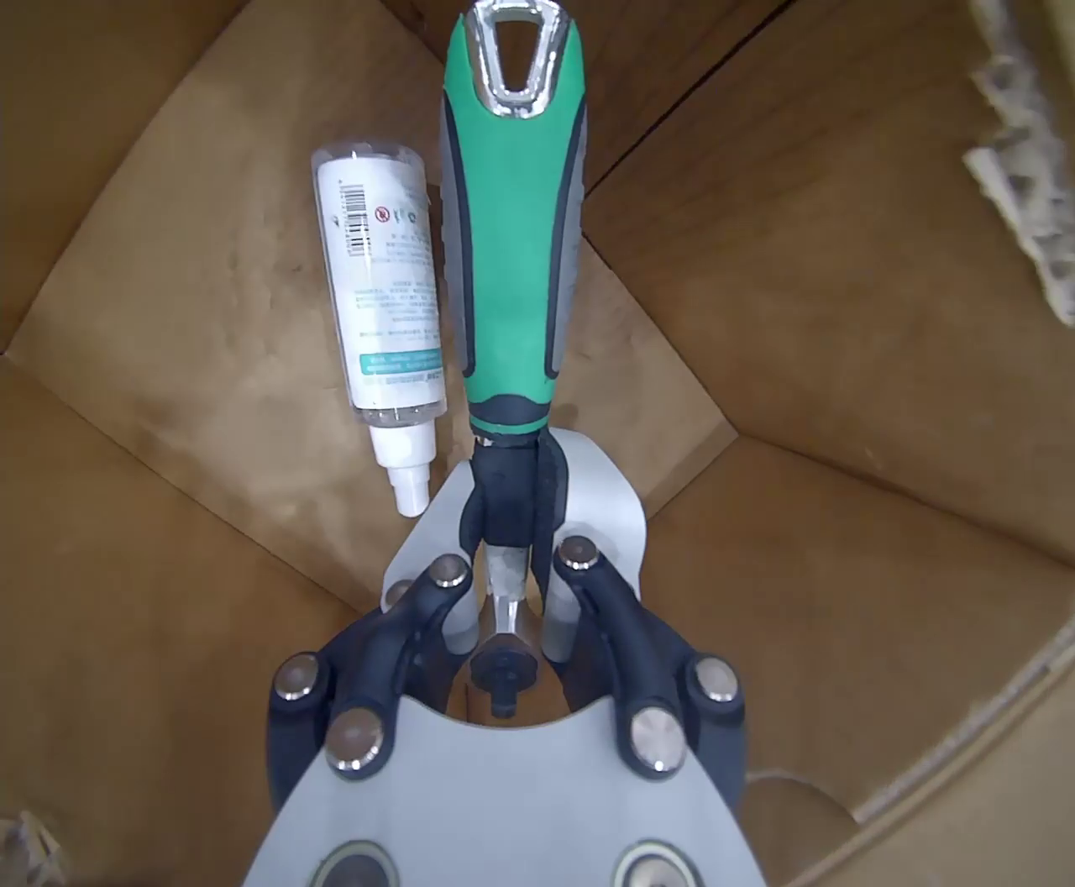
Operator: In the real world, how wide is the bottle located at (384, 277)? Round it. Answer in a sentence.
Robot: Width-wise, the bottle located at (384, 277) comes in at 0.04 metres.
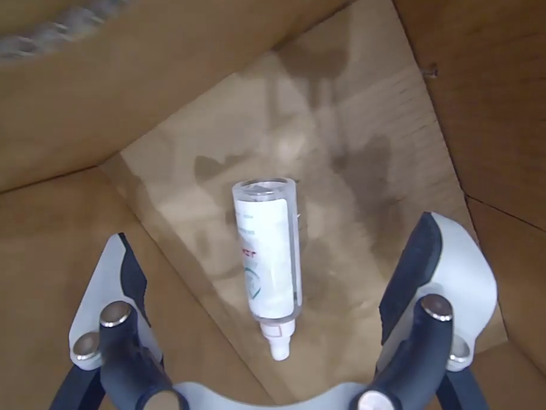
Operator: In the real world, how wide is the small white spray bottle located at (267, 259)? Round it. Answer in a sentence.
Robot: Width-wise, the small white spray bottle located at (267, 259) comes in at 0.04 metres.
